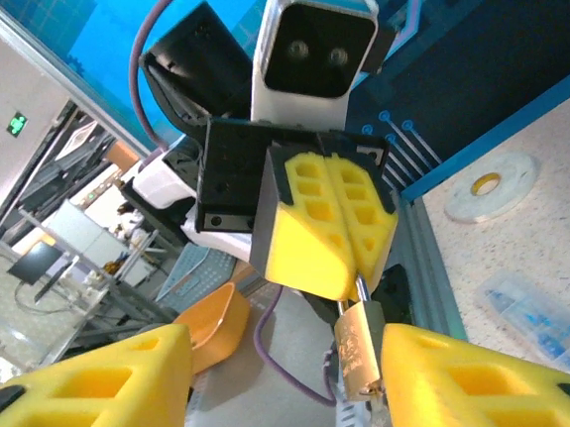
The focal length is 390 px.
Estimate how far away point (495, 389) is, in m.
0.071
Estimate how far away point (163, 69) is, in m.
0.239
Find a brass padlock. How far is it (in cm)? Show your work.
Location: (360, 327)
Endpoints: (359, 275), (359, 400)
Size in the image = 400 − 275 = 125 px
Actual size ≈ 3.8 cm
Depth = focal length × actual size / size in the image = 390 × 3.8 / 125 = 11.9 cm
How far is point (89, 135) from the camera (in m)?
5.069
